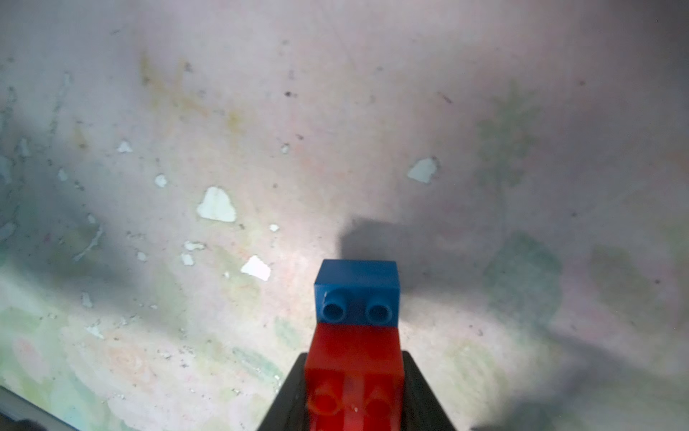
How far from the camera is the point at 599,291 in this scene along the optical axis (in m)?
0.104

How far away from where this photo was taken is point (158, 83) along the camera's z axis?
115 millimetres

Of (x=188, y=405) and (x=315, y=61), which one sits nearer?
(x=315, y=61)

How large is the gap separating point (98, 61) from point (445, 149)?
169 millimetres

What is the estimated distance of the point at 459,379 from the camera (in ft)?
0.422

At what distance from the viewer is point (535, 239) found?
0.339 feet

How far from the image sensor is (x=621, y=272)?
101 mm

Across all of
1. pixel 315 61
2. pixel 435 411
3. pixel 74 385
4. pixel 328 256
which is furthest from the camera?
pixel 74 385

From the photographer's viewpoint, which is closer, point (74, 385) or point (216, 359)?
point (216, 359)

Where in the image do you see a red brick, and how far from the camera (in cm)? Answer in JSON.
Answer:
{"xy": [354, 349], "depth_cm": 8.5}

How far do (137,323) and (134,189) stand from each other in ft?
0.291

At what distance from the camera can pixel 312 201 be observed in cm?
11.7

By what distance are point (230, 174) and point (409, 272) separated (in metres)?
0.099

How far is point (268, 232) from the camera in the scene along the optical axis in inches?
4.96

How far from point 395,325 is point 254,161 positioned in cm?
9.3

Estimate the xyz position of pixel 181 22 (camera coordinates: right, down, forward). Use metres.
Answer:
(-0.072, -0.081, 0.106)

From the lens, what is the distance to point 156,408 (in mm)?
185

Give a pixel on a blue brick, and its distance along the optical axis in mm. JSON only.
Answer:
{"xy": [357, 284], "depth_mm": 91}

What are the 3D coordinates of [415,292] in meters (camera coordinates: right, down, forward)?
(0.034, 0.033, 0.120)
